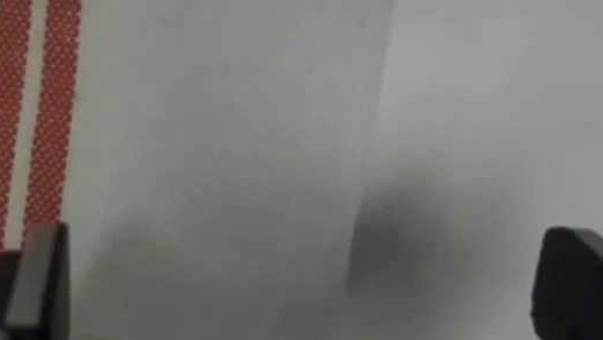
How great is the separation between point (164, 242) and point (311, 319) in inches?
1.60

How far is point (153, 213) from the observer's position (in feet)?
0.700

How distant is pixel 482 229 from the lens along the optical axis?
0.210m

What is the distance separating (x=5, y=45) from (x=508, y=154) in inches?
4.97

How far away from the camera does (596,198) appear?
20.9 centimetres

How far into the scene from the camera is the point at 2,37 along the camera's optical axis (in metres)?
0.212

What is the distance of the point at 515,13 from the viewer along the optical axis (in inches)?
8.16

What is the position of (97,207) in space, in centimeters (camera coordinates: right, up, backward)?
(-5.2, -1.0, -21.4)

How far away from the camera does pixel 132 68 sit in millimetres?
211

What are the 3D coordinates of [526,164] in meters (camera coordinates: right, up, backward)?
(0.050, 0.001, -0.209)

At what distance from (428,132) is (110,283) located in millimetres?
87

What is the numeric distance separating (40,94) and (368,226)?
0.291 ft

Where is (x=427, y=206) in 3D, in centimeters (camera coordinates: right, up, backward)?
(2.9, -0.9, -21.1)

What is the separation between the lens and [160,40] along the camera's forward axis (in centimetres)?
21.1

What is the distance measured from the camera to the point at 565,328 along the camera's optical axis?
0.163 meters

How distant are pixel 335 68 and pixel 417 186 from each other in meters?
0.034

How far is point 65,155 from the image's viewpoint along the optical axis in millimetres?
213

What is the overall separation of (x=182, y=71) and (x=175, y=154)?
21mm
